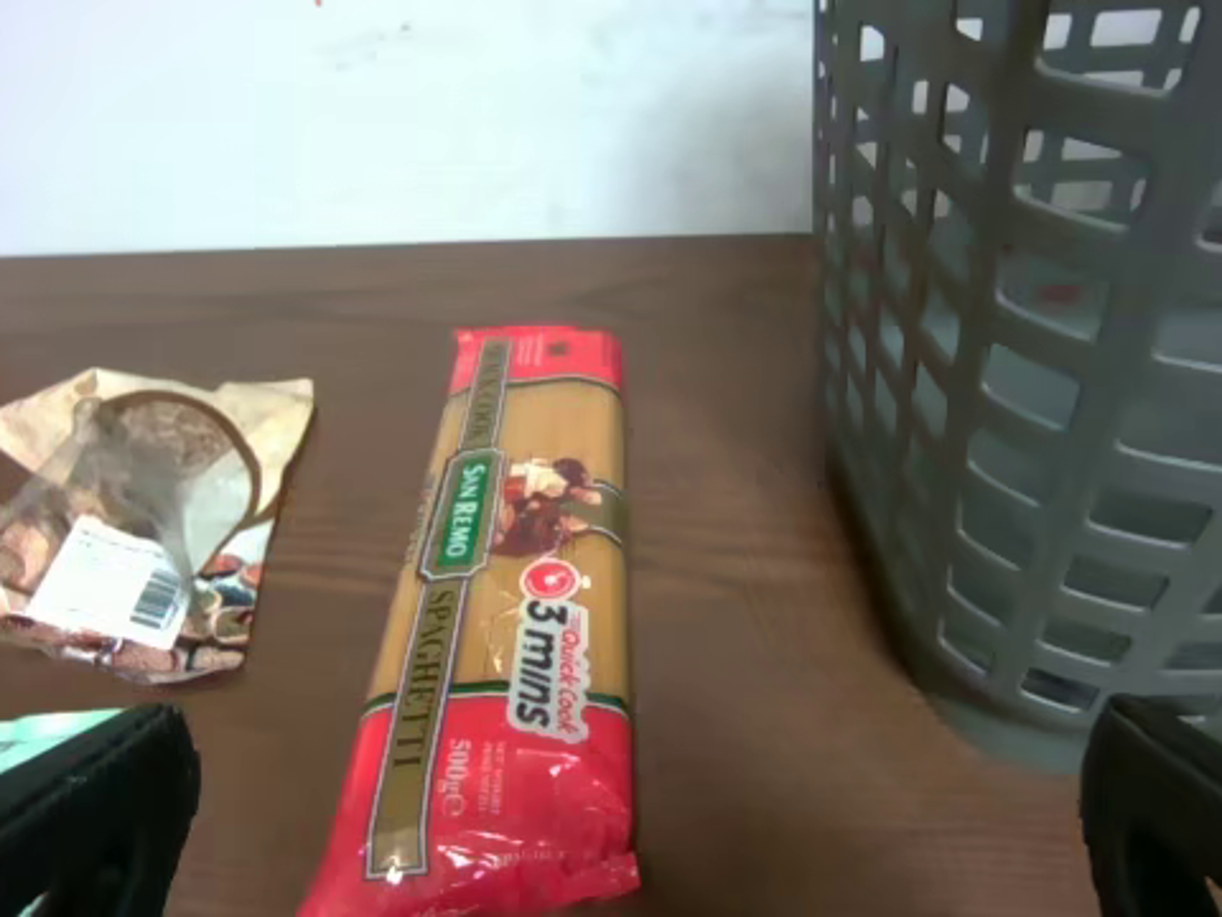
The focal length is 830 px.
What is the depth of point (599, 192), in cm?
58.9
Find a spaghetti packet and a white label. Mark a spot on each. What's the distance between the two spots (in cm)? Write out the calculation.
Spaghetti packet: pixel (482, 829), depth ~ 22.2 cm
White label: pixel (113, 594), depth ~ 30.6 cm
Difference in the image plane ~ 15.6 cm
Depth difference = 30.6 - 22.2 = 8.4 cm
Straight-line distance = sqrt(difference in the image plane**2 + depth difference**2) = sqrt(15.6**2 + 8.4**2) = 17.7 cm
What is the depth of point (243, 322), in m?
0.535
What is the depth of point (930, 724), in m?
0.277
